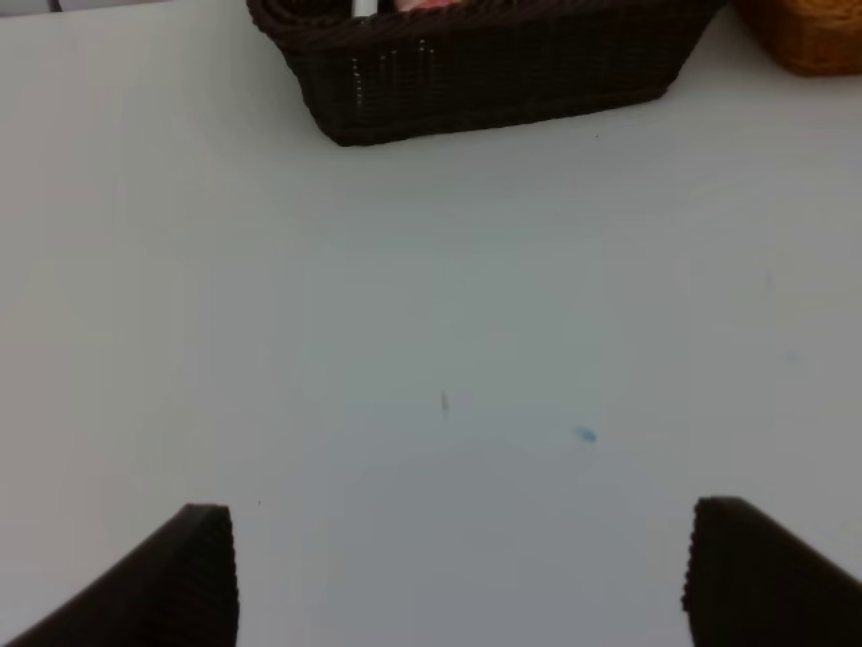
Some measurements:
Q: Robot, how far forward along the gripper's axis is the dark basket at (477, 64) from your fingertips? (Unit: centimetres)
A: 40.7
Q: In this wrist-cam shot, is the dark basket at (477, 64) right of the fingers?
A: yep
